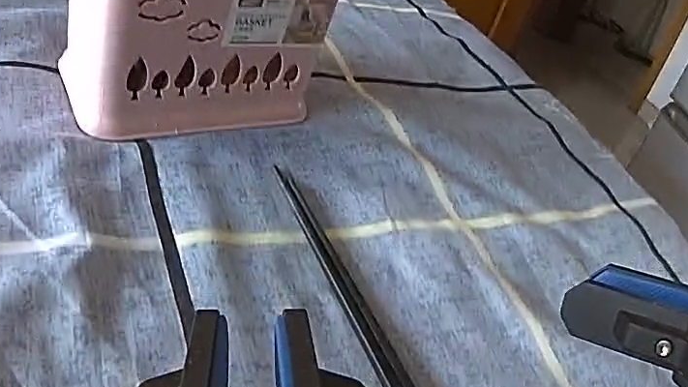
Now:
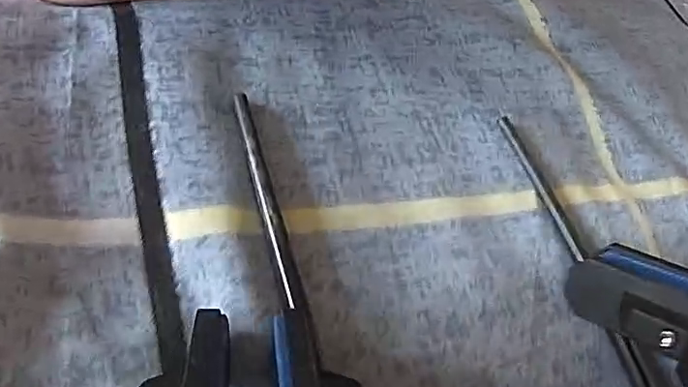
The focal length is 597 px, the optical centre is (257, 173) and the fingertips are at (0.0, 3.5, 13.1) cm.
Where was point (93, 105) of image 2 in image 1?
[132, 189]
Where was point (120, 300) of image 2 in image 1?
[153, 273]
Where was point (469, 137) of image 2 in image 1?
[347, 199]
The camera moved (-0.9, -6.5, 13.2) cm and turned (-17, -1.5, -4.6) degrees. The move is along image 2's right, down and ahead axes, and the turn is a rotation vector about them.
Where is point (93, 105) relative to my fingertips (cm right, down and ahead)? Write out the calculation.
In image 1: (132, 189)
Lens distortion: small
Corrected for the turn = (132, 189) rotated by (17, 1.5, 4.6) degrees = (150, -2)
Parallax in y = -2 - 105 = -107 px
Pixels from centre = -2 - 173 = -175 px
Depth = (focal length · move down - pixels from centre · move ahead) / parallax = (597 · (-6.5) - (-175) · 13.2) / (-107) = (-3880.5 - (-2310)) / (-107) = -1570.5 / (-107) = 14.7 cm
Right of the camera ≈ -4.2 cm
Down from the camera ≈ -1.7 cm
Offset = (right, down, depth) - fingertips = (-4.2, -1.7, 14.7) - (0.0, 3.5, 13.1) = (-4.2, -5.2, 1.6) cm
Between the fingers? no
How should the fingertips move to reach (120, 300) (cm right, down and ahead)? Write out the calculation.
In image 1: (153, 273)
Lens distortion: small
Corrected for the turn = (153, 273) rotated by (17, 1.5, 4.6) degrees = (169, 87)
Parallax in y = 87 - 300 = -213 px
Pixels from centre = 87 - 173 = -86 px
Depth = (focal length · move down - pixels from centre · move ahead) / parallax = (597 · (-6.5) - (-86) · 13.2) / (-213) = (-3880.5 - (-1135.2)) / (-213) = -2745.3 / (-213) = 12.9 cm
Right of the camera ≈ -3.1 cm
Down from the camera ≈ 2.8 cm
Offset = (right, down, depth) - fingertips = (-3.1, 2.8, 12.9) - (0.0, 3.5, 13.1) = (-3.1, -0.7, -0.2) cm
Between the fingers? maybe
